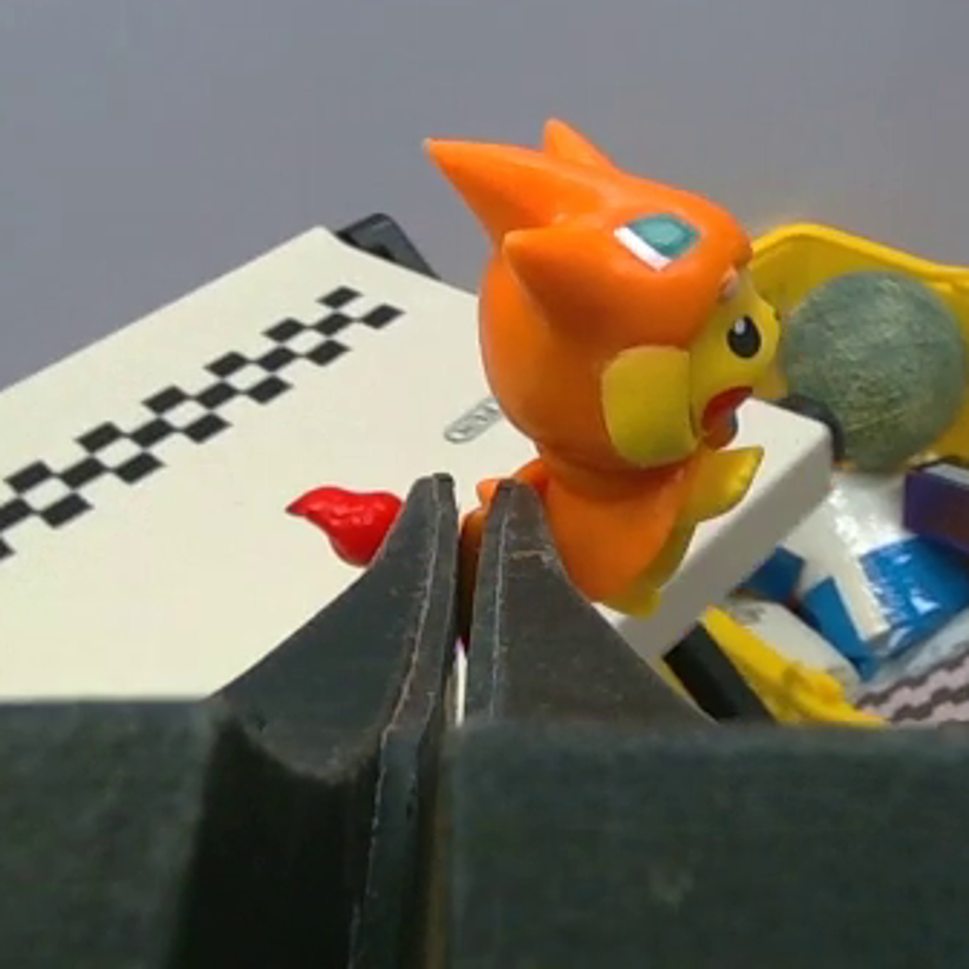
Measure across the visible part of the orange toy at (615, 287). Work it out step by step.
True size ~ 5.8 cm
Edges: (576, 134), (685, 553)
Apparent size = sqrt((685 - 576)**2 + (553 - 134)**2) = 433 px
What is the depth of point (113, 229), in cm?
60.0
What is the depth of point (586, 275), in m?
0.13
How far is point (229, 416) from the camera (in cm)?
36.0
